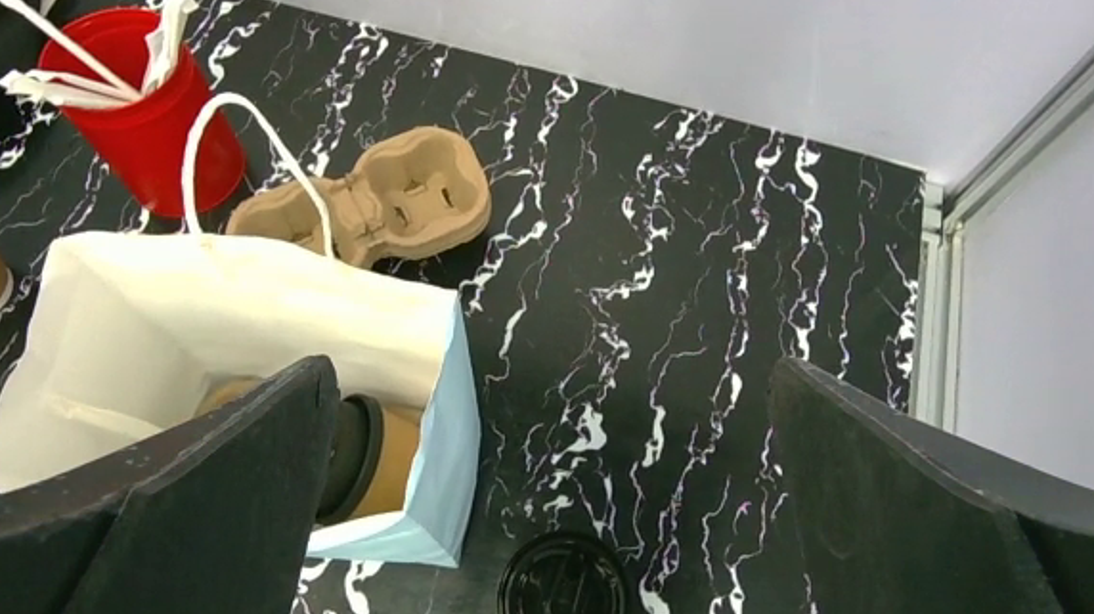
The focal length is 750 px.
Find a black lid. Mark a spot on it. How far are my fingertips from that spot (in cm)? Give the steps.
Where the fingertips would meet: pixel (551, 371), depth ~ 14.9 cm
Black lid: pixel (563, 592), depth ~ 50.4 cm
Ahead = object depth - fingertip depth = 50.4 - 14.9 = 35.5 cm
Right of the fingertips ~ 0.4 cm
Down from the fingertips ~ 19.5 cm
Straight-line distance = sqrt(ahead**2 + right**2 + down**2) = sqrt(35.5**2 + 0.4**2 + 19.5**2) = 40.5 cm
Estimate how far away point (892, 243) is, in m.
0.714
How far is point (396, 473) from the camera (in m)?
0.487
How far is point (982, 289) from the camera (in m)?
0.682
